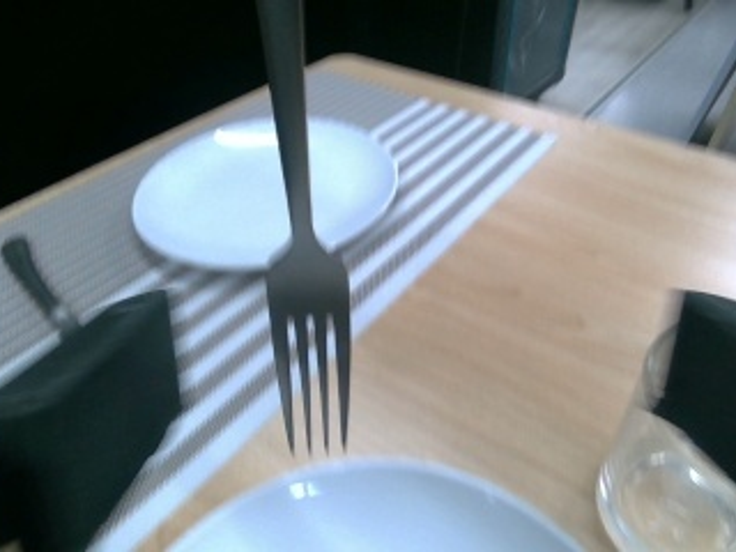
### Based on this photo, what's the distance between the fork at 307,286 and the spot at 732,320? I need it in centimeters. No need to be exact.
10 cm

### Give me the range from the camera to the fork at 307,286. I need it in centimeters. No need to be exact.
14 cm

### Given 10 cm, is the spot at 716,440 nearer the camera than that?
yes

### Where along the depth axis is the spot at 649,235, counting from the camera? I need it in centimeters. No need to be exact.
34 cm

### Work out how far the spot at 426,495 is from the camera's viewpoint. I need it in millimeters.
201 mm

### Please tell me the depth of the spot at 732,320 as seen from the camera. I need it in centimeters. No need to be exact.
7 cm

